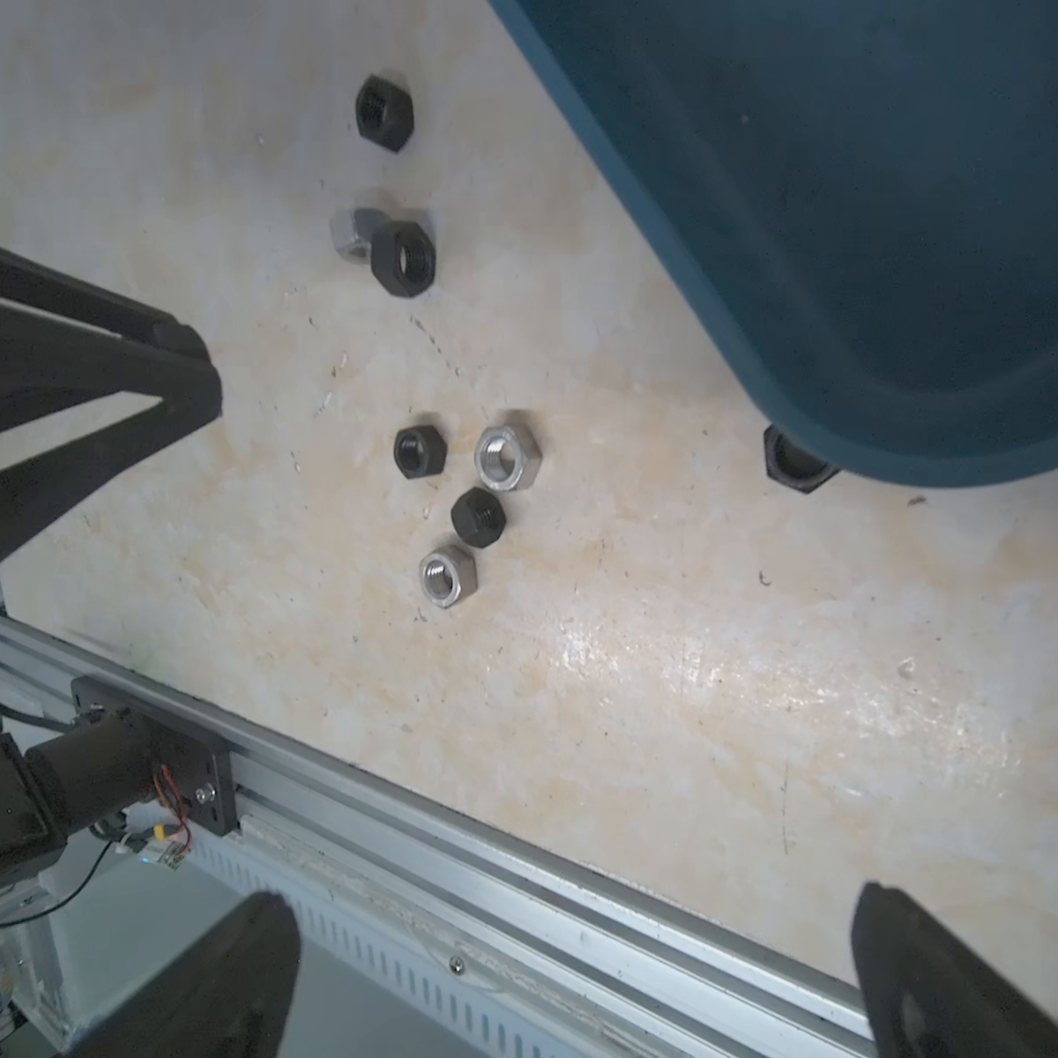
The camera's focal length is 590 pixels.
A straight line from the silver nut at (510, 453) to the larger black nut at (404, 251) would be 85 mm long.
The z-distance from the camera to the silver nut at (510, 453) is 245 mm.
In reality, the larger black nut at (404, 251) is 25 mm wide.
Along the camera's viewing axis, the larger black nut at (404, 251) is 235 mm out.
